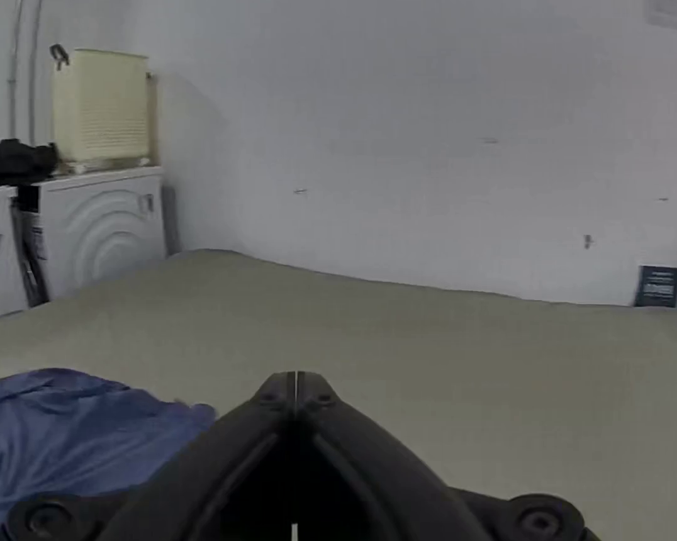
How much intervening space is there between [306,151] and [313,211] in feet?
0.702

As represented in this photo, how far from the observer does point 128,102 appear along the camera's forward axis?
3.907 ft

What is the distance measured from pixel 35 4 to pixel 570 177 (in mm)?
2572

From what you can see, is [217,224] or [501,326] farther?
[217,224]

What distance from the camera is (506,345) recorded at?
2.527 ft

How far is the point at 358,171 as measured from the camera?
1154mm

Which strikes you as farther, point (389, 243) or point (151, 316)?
point (389, 243)

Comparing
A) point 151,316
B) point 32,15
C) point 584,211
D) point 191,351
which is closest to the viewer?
point 191,351

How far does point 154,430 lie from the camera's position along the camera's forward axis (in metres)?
0.478

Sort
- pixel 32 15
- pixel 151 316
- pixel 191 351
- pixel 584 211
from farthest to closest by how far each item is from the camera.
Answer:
pixel 32 15, pixel 584 211, pixel 151 316, pixel 191 351

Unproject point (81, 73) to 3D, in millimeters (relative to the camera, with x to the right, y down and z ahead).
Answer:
(-959, -717, 958)

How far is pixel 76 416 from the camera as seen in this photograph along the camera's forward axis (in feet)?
1.486

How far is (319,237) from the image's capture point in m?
1.276

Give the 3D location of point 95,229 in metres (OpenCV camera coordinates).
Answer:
(-0.842, -0.119, 1.046)

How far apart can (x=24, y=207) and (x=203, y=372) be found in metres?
0.854

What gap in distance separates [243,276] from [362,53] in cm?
83.4

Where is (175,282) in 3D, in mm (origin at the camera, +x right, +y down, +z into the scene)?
(-509, 49, 1047)

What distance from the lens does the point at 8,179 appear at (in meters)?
0.734

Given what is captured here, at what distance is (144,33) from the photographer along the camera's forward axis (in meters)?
1.264

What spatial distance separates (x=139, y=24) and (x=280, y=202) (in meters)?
1.172

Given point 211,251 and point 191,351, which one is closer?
point 191,351

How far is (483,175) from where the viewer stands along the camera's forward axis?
102.1 cm

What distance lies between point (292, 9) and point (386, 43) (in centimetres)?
37.6
